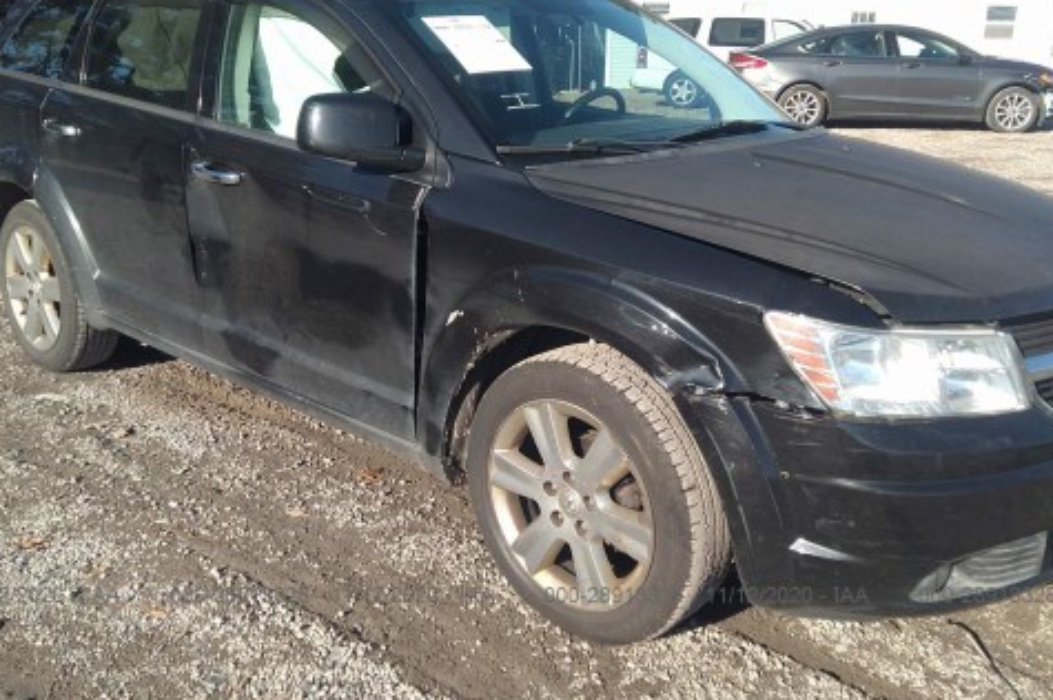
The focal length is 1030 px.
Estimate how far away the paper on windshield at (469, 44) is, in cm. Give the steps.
Edges: (421, 19), (530, 68)
True size ≈ 38.6 cm
Size in pixels = √((530 - 421)² + (68 - 19)²) = 120 px
Distance = focal length × true size / size in pixels = 1030 × 38.6 / 120 = 331.3 cm
